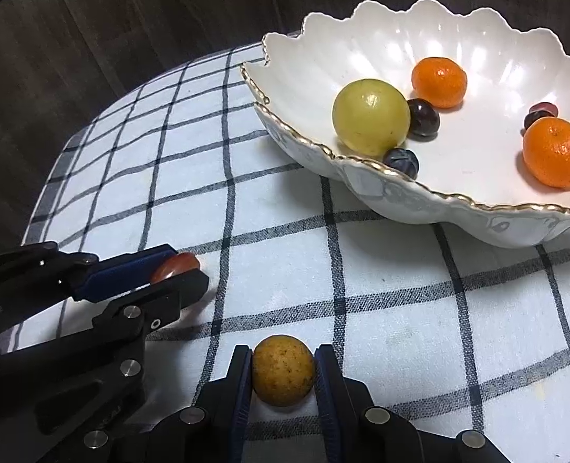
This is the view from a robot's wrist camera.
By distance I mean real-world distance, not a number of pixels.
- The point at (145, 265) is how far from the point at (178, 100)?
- 241 millimetres
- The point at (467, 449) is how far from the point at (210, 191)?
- 205 millimetres
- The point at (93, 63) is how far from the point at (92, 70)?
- 12 millimetres
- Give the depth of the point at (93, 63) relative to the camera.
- 417 millimetres
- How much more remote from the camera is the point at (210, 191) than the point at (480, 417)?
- 118 millimetres
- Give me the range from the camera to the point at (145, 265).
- 151 millimetres
